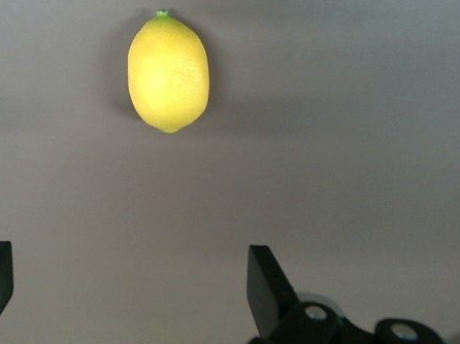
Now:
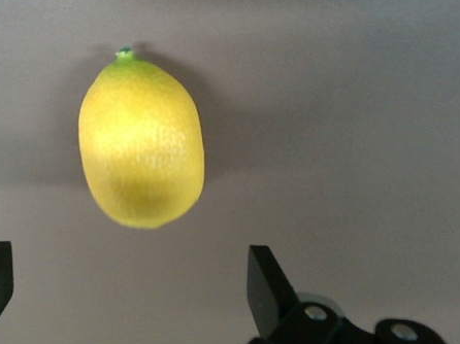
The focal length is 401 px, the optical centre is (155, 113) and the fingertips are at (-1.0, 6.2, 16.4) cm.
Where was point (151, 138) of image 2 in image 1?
[179, 63]
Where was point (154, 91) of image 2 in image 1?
[182, 34]
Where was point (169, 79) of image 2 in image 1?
[191, 31]
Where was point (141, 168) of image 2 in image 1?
[171, 82]
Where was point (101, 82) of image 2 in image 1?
[147, 28]
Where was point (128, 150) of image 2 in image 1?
[164, 69]
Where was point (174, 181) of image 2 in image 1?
[190, 94]
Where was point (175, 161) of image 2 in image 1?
[193, 79]
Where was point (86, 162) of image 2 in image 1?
[131, 79]
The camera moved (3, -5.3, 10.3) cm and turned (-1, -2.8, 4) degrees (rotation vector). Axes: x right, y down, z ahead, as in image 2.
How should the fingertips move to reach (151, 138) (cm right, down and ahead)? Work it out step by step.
In image 1: (179, 63)
Lens distortion: small
With the camera's turn undone = (179, 63) rotated by (1, 2.8, -4) degrees = (195, 53)
Parallax in y = 53 - 138 = -85 px
Pixels from centre = 53 - 113 = -60 px
Depth = (focal length * move down - pixels from centre * move ahead) / parallax = (401 * (-5.3) - (-60) * 10.3) / (-85) = (-2125.3 - (-618)) / (-85) = -1507.3 / (-85) = 17.7 cm
Right of the camera = (x - centre x) * depth / focal length = (151 - 155) * 17.7 / 401 = -0.2 cm
Down from the camera = (y - centre y) * depth / focal length = (138 - 113) * 17.7 / 401 = 1.1 cm
From the fingertips = (right, down, depth) - fingertips = (-0.2, 1.1, 17.7) - (-1.0, 6.2, 16.4) = (0.8, -5.1, 1.3) cm
Would the fingertips close on that exact spot? no
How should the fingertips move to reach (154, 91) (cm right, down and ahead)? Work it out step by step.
In image 1: (182, 34)
Lens distortion: small
With the camera's turn undone = (182, 34) rotated by (1, 2.8, -4) degrees = (196, 24)
Parallax in y = 24 - 91 = -67 px
Pixels from centre = 24 - 113 = -89 px
Depth = (focal length * move down - pixels from centre * move ahead) / parallax = (401 * (-5.3) - (-89) * 10.3) / (-67) = (-2125.3 - (-916.7)) / (-67) = -1208.6 / (-67) = 18.0 cm
Right of the camera = (x - centre x) * depth / focal length = (154 - 155) * 18.0 / 401 = 0.0 cm
Down from the camera = (y - centre y) * depth / focal length = (91 - 113) * 18.0 / 401 = -1.0 cm
From the fingertips = (right, down, depth) - fingertips = (0.0, -1.0, 18.0) - (-1.0, 6.2, 16.4) = (1.0, -7.2, 1.6) cm
Would the fingertips close on that exact spot? no
